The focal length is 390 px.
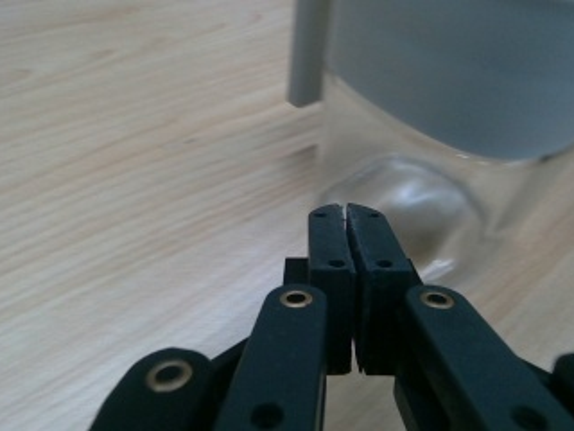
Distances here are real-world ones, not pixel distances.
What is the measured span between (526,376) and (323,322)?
0.100 feet

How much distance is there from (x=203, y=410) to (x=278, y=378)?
0.01 metres

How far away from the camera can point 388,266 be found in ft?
0.27

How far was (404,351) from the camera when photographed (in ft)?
0.24

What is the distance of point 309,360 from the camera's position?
57mm

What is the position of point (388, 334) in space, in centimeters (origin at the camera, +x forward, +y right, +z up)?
(8.2, 2.2, -2.5)

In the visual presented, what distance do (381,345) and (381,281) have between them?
15mm

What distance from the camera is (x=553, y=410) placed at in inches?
1.83

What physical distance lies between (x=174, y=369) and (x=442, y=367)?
4.0 centimetres

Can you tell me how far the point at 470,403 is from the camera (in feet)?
0.16

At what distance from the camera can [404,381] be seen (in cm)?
7.2

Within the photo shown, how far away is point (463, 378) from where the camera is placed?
52 mm

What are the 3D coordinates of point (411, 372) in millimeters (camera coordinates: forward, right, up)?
(70, 23, -29)

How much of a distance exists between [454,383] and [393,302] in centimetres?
2.8

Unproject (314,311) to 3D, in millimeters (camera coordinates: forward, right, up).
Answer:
(69, 5, -17)

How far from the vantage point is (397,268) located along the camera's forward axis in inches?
3.14

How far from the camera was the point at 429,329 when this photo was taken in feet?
0.21
